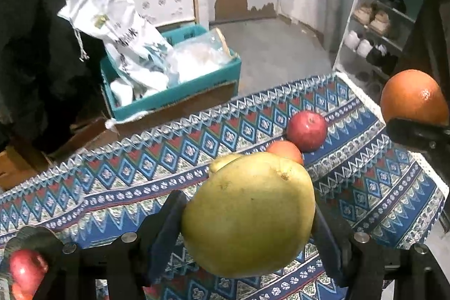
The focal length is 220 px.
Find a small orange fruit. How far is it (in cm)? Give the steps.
Location: (283, 148)
Opposite edges: (271, 144), (302, 155)
Apparent size = √((302 − 271)² + (155 − 144)²) = 33 px
Real size ≈ 4.8 cm
Distance from the camera = focal length × real size / apparent size = 220 × 4.8 / 33 = 32.0 cm
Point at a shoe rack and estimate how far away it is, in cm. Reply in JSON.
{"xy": [371, 77], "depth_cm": 106.5}
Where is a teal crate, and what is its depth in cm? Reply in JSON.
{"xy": [230, 73], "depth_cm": 55.9}
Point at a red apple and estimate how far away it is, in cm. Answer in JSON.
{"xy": [305, 127], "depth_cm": 34.4}
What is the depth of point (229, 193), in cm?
8.9
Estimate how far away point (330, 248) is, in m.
0.074
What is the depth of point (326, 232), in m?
0.081
